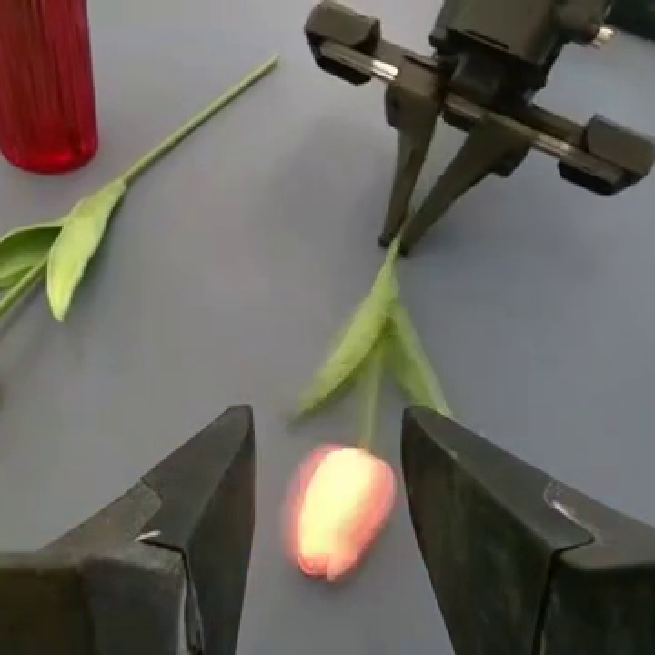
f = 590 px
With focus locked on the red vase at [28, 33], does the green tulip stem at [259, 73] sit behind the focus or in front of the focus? behind the focus
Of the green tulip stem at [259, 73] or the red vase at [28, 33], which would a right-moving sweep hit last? the green tulip stem
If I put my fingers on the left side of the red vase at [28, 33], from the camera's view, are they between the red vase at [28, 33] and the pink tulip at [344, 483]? no
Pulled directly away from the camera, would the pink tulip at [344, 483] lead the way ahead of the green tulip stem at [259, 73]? no
